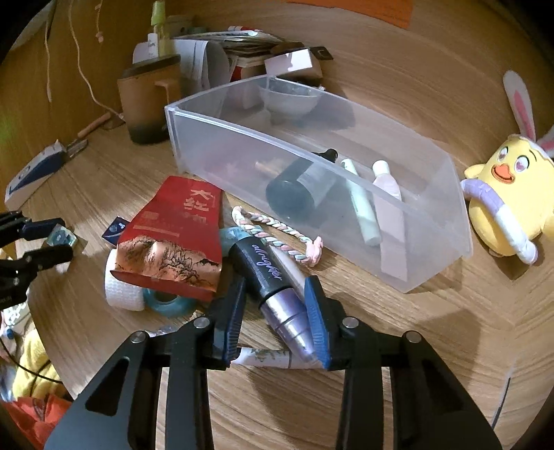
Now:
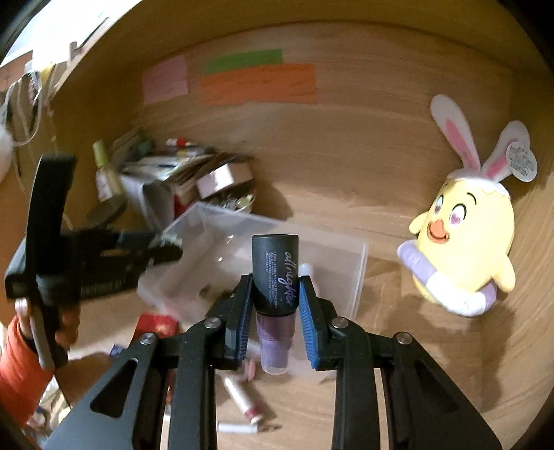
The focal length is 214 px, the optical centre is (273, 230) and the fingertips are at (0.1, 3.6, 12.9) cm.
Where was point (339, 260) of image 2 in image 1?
[418, 164]
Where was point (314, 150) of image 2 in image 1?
[393, 67]
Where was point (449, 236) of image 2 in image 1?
[514, 178]
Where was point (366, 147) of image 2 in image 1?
[441, 82]
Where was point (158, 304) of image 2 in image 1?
[194, 170]
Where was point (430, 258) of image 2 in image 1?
[498, 192]
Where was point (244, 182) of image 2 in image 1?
[316, 75]
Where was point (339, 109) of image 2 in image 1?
[425, 42]
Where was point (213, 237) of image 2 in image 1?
[271, 120]
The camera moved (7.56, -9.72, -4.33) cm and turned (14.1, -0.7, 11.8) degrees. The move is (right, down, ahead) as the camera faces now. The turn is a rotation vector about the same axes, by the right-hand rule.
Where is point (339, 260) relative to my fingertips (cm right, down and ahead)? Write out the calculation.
In image 1: (418, 164)
Lens distortion: too large to triangulate
Depth by eye ≈ 26.9 cm
Right of the camera ≈ 8.7 cm
Down from the camera ≈ 4.0 cm
Offset = (right, down, depth) − fingertips = (8.7, 4.0, 26.9) − (0.1, 3.6, 12.9) = (8.6, 0.4, 14.0) cm
Between the fingers? no
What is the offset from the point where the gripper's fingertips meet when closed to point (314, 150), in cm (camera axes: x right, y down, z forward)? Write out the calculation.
In image 1: (393, 67)
Lens distortion: too large to triangulate
Depth by eye ≈ 31.8 cm
Right of the camera ≈ 6.5 cm
Down from the camera ≈ -12.7 cm
Offset = (right, down, depth) − fingertips = (6.5, -12.7, 31.8) − (0.1, 3.6, 12.9) = (6.4, -16.3, 18.9) cm
Between the fingers? no
